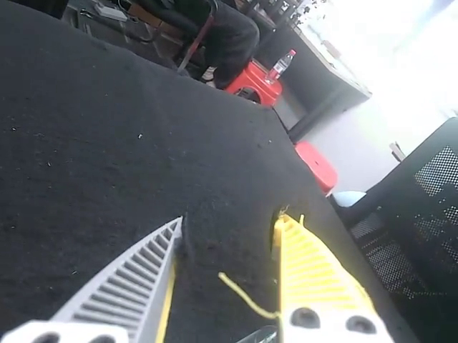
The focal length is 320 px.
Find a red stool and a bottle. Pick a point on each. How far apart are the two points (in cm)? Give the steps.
Red stool: at (253, 74), depth ≈ 130.6 cm
Bottle: at (283, 62), depth ≈ 133.9 cm
Offset in the image plane ≈ 13.9 cm
Depth offset = 133.9 - 130.6 = 3.3 cm
Straight-line distance = √(offset in the image plane² + depth offset²) = √(13.9² + 3.3²) = 14.3 cm
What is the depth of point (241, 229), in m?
0.308
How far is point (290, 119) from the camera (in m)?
1.607
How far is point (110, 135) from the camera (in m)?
0.275
